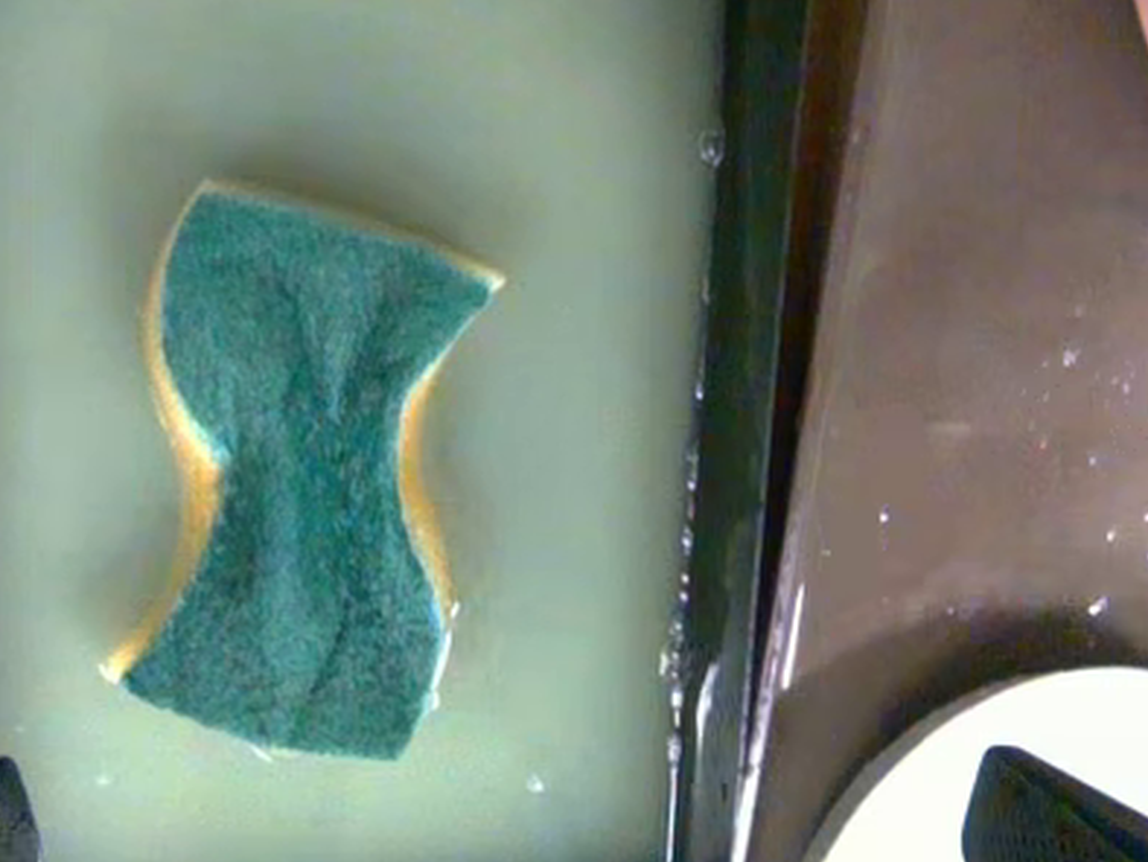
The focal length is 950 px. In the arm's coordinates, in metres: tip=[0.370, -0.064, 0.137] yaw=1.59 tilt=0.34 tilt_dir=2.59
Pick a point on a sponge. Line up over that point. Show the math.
Sponge: at (287, 499)
Going straight down, the gripper lands at: (401, 530)
Error right in the image ≈ -0.024 m
Error up in the image ≈ 0.007 m
Image right, in the arm's axes = (cos(yaw), sin(yaw)) = (cos(1.59), sin(1.59)) = (-0.019, 1.000)
Image up, in the arm's axes = (-sin(yaw), cos(yaw)) = (-1.000, -0.019)
Move = error right × image right + error up × image up = -0.024 × (-0.019, 1.000) + 0.007 × (-1.000, -0.019) = (-0.007, -0.024) m
Target = tip + move = (0.370, -0.064) + (-0.007, -0.024) = (0.363, -0.088) m
Distance to move = √((-0.007)² + (-0.024)²) = 0.025 m
Already lined up (within 0.02 m)? 0.025 ≥ 0.02, so no
